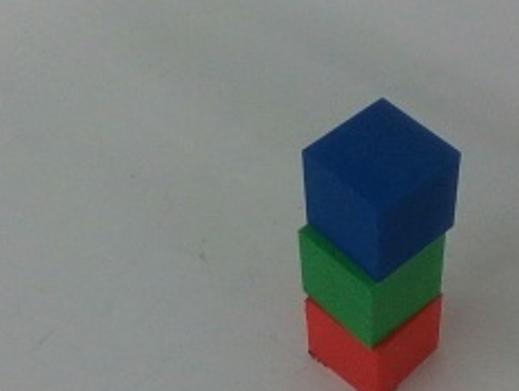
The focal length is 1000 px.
When adding a border on one side to centre the green cube at 371,305, which side gets the border, left or right?
Answer: right
Plotting raw top-origin pixel (x, y) centers on a standard y-up chart, which point sits nearer the chart's bottom, the blue cube at 380,165 or the green cube at 371,305?
Answer: the blue cube
